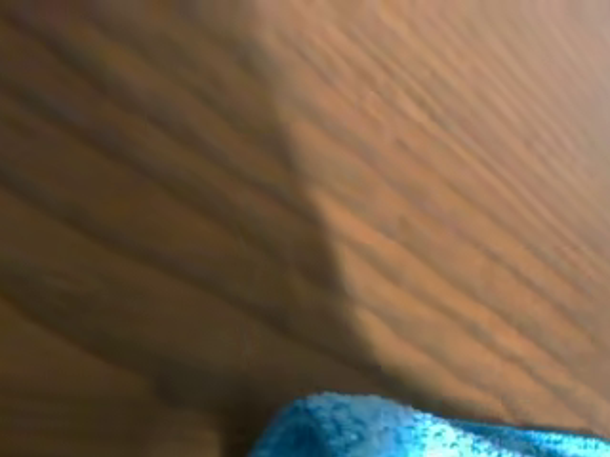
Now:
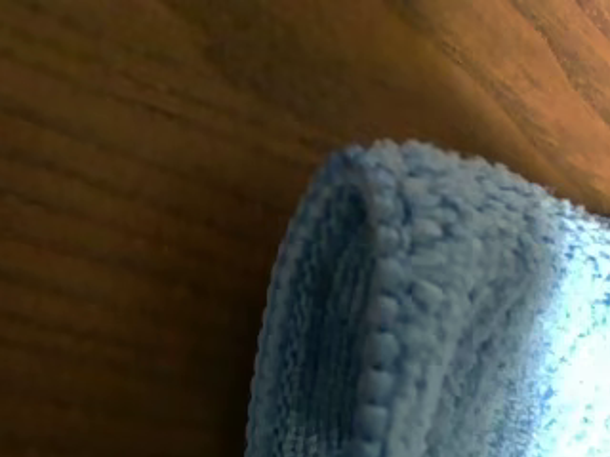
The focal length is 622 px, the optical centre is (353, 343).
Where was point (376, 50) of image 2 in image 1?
[266, 356]
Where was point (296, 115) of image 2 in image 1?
[217, 411]
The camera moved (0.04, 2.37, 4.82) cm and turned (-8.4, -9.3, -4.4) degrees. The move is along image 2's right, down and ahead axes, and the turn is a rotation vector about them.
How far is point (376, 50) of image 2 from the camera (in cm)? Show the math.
In image 1: (266, 356)
Lens distortion: small
Corrected for the turn = (266, 356) rotated by (8.4, 9.3, 4.4) degrees = (370, 262)
Shift in y = 262 - 50 = 212 px
Pixels from centre = 262 - 343 = -81 px
Depth = (focal length · move down - pixels from centre · move ahead) / shift = (622 · 2.37 - (-81) · 4.82) / 212 = (1474.14 - (-390.42)) / 212 = 1864.56 / 212 = 8.8 cm
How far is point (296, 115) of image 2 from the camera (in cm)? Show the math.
In image 1: (217, 411)
Lens distortion: small
Corrected for the turn = (217, 411) rotated by (8.4, 9.3, 4.4) degrees = (319, 312)
Shift in y = 312 - 115 = 197 px
Pixels from centre = 312 - 343 = -31 px
Depth = (focal length · move down - pixels from centre · move ahead) / shift = (622 · 2.37 - (-31) · 4.82) / 197 = (1474.14 - (-149.42)) / 197 = 1623.56 / 197 = 8.2 cm
